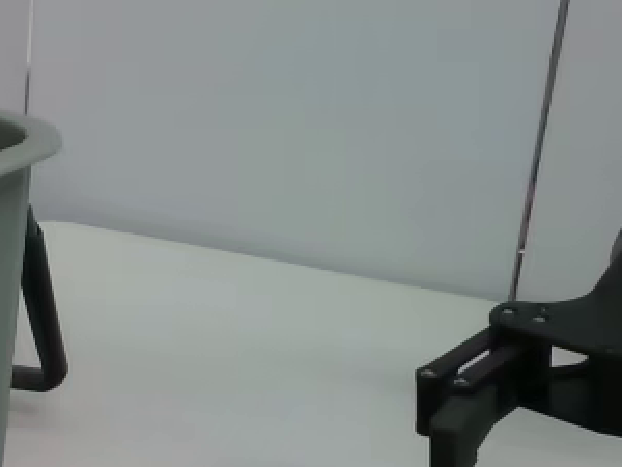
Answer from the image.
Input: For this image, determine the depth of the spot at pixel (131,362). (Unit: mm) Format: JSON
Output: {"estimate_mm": 697}
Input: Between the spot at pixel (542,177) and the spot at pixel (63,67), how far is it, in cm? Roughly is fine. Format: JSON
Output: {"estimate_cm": 37}
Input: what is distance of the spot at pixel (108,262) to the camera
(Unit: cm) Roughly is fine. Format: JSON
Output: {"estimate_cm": 86}
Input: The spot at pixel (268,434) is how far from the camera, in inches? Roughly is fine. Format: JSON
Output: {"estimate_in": 25}
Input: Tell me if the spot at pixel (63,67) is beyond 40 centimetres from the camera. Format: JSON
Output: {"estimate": true}
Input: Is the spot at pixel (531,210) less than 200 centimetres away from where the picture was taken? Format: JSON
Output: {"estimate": true}
